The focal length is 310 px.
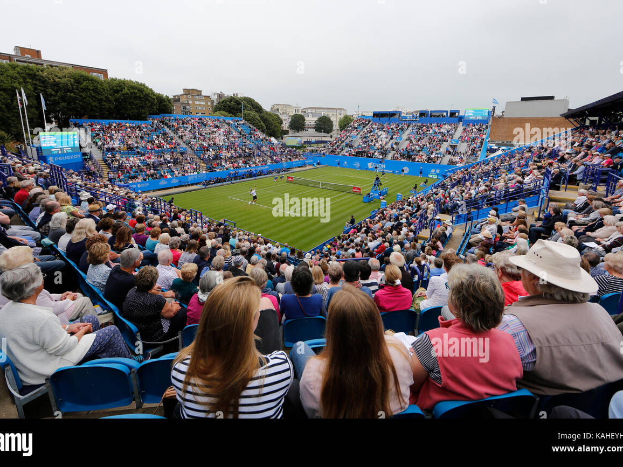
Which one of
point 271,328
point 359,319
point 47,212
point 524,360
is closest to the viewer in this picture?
point 359,319

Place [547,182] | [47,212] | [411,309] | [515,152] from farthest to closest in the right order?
[515,152] > [547,182] > [47,212] > [411,309]

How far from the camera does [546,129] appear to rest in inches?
1998

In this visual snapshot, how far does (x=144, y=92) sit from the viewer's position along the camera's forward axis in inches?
1747

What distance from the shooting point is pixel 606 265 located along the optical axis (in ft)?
15.2

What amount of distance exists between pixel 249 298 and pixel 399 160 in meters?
51.8

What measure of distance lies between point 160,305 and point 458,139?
60.6 metres

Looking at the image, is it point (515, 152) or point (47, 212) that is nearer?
point (47, 212)

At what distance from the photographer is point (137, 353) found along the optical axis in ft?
13.5

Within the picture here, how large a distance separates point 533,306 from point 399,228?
44.1 ft

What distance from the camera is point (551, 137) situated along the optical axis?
30734mm

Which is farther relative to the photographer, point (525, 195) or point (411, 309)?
point (525, 195)

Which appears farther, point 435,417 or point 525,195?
point 525,195

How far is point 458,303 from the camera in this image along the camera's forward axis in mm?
2463

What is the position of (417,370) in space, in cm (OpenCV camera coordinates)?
(83, 108, 247)

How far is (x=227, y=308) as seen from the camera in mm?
1980

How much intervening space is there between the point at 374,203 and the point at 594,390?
28.6 meters

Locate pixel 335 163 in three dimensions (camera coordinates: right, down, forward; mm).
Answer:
(4206, -12516, 55584)

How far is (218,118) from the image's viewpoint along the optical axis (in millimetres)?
52081

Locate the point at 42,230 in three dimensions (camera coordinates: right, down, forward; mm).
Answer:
(-6372, -76, 7117)

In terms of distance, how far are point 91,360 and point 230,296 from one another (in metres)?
2.54

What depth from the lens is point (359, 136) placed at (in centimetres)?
6576

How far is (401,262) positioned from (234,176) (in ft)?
117
